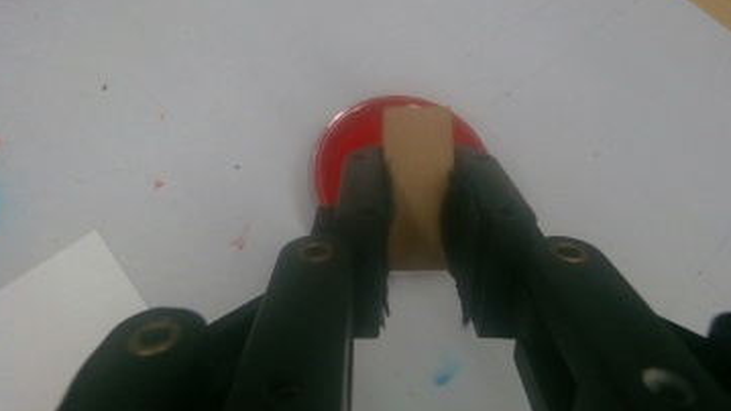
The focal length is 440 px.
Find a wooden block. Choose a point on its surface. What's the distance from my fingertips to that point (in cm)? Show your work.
Where the fingertips would meet: pixel (414, 204), depth ≈ 11.2 cm
Wooden block: pixel (418, 127), depth ≈ 10.7 cm
Forward = object depth - fingertip depth = 10.7 - 11.2 = -0.5 cm
Right of the fingertips ≈ 0.1 cm
Down from the fingertips ≈ -1.9 cm
Total distance = √(forward² + right² + down²) = √((-0.5)² + 0.1² + (-1.9)²) = 2.0 cm
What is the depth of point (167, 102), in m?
0.202
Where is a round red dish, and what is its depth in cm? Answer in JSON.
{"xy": [355, 129], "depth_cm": 19.2}
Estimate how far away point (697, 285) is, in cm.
19.4
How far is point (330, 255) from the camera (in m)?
0.073
